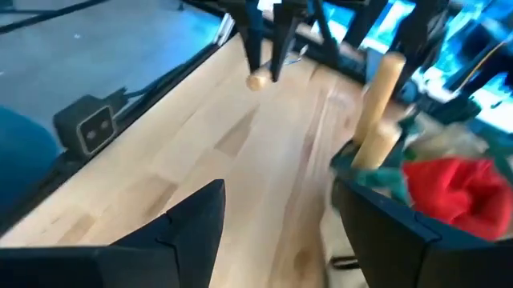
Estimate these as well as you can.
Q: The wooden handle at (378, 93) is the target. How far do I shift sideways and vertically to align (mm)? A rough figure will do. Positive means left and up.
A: [-85, 21]
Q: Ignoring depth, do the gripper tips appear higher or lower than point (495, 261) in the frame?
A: higher
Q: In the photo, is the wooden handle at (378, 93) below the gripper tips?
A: no
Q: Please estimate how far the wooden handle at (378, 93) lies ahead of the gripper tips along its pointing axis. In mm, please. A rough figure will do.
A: 117
